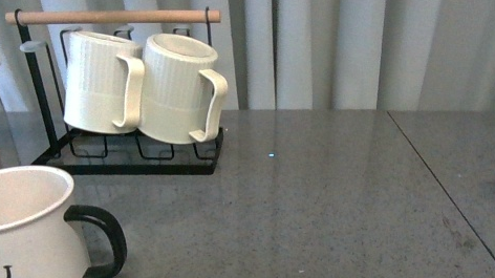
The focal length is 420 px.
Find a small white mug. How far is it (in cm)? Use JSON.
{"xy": [105, 66], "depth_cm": 43.5}
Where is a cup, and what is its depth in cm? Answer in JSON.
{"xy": [5, 227], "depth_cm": 25.9}
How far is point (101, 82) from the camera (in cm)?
44.1
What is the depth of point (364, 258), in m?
0.364
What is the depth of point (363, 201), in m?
0.449
